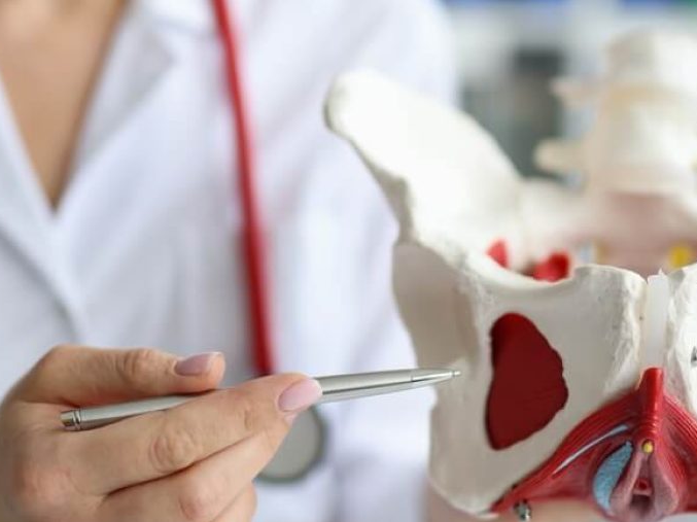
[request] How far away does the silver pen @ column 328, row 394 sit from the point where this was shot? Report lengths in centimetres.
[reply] 63 cm
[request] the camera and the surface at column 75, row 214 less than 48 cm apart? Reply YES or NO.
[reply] NO
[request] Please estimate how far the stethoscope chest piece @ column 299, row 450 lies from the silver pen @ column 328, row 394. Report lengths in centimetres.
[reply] 24 cm
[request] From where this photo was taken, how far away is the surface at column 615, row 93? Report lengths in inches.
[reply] 27 in
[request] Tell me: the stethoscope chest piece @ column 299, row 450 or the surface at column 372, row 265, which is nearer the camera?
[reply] the stethoscope chest piece @ column 299, row 450
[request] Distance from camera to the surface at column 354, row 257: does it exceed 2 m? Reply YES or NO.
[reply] NO
